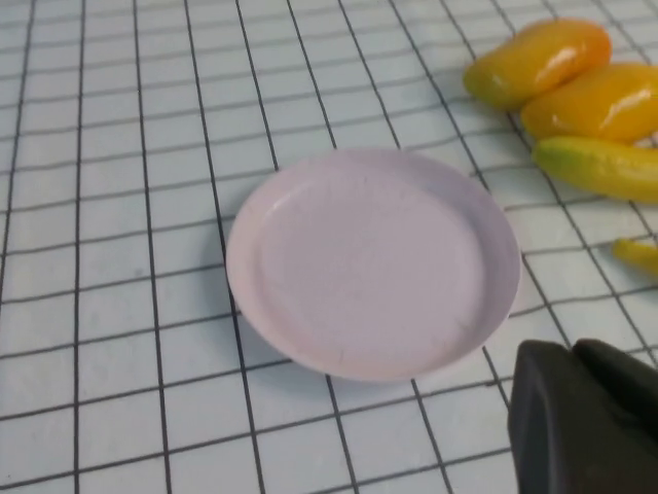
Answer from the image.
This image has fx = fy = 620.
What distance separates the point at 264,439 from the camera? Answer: around 342 mm
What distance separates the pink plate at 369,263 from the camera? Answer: around 403 mm
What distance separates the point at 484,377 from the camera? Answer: around 360 mm
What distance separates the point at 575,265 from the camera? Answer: around 400 mm
